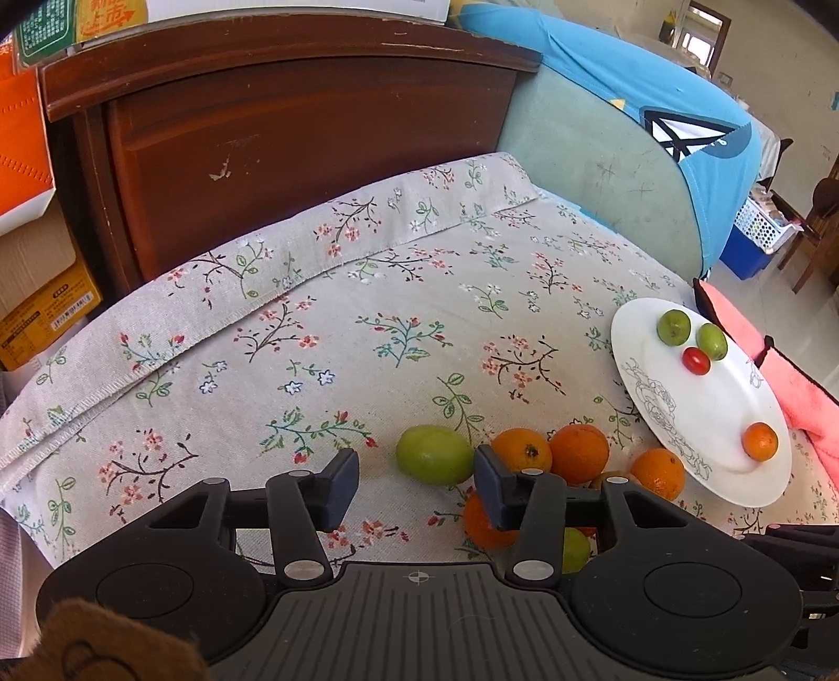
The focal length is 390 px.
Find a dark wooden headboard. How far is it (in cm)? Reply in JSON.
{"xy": [216, 126], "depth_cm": 17.3}
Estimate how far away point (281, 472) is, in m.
0.169
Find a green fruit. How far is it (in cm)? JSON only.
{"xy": [435, 454], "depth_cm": 16.7}
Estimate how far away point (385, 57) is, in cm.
22.4
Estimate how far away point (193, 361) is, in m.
0.201
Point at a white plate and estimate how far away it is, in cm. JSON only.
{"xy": [700, 417], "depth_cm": 23.7}
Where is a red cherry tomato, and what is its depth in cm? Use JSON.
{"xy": [697, 362], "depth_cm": 25.9}
